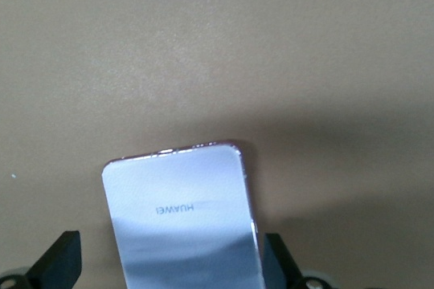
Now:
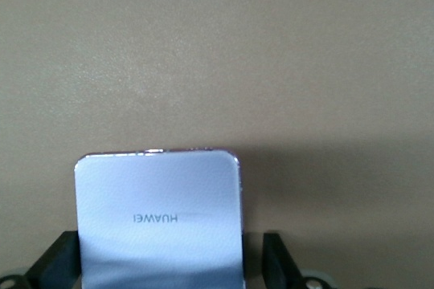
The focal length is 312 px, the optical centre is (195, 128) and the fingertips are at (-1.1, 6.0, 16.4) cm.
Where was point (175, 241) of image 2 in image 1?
[194, 226]
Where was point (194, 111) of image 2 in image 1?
[201, 111]
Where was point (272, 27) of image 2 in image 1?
[265, 26]
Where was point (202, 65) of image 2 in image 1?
[204, 68]
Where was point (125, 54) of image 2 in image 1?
[135, 66]
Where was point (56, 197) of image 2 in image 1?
[91, 195]
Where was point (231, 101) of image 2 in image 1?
[233, 98]
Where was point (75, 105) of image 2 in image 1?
[97, 115]
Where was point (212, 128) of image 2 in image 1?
[218, 124]
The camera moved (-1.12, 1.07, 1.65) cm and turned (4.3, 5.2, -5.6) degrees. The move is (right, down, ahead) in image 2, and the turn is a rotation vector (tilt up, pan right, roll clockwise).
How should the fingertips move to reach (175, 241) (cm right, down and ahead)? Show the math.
Match in image 1: (194, 226)
Lens distortion: small
Corrected for the turn = (194, 226) rotated by (-4.3, -5.2, 5.6) degrees = (154, 251)
Shift in x = 154 - 175 = -21 px
Pixels from centre = 154 - 195 = -41 px
Depth = (focal length × move right - pixels from centre × move ahead) / shift = (312 × (-1.12) - (-41) × 1.65) / (-21) = (-349.44 - (-67.65)) / (-21) = -281.79 / (-21) = 13.4 cm
Right of the camera = (x - centre x) × depth / focal length = (175 - 195) × 13.4 / 312 = -0.9 cm
Down from the camera = (y - centre y) × depth / focal length = (241 - 128) × 13.4 / 312 = 4.9 cm
Offset = (right, down, depth) - fingertips = (-0.9, 4.9, 13.4) - (-1.1, 6.0, 16.4) = (0.2, -1.1, -3.0) cm
Between the fingers? maybe
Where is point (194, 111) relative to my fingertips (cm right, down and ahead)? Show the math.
Match in image 1: (201, 111)
Lens distortion: small
Corrected for the turn = (201, 111) rotated by (-4.3, -5.2, 5.6) degrees = (173, 134)
Shift in y = 134 - 111 = 23 px
Pixels from centre = 134 - 128 = 6 px
Depth = (focal length × move down - pixels from centre × move ahead) / shift = (312 × 1.07 - 6 × 1.65) / 23 = (333.84 - 9.9) / 23 = 323.94 / 23 = 14.1 cm
Right of the camera = (x - centre x) × depth / focal length = (194 - 195) × 14.1 / 312 = 0.0 cm
Down from the camera = (y - centre y) × depth / focal length = (111 - 128) × 14.1 / 312 = -0.8 cm
Offset = (right, down, depth) - fingertips = (0.0, -0.8, 14.1) - (-1.1, 6.0, 16.4) = (1.1, -6.8, -2.3) cm
Between the fingers? no
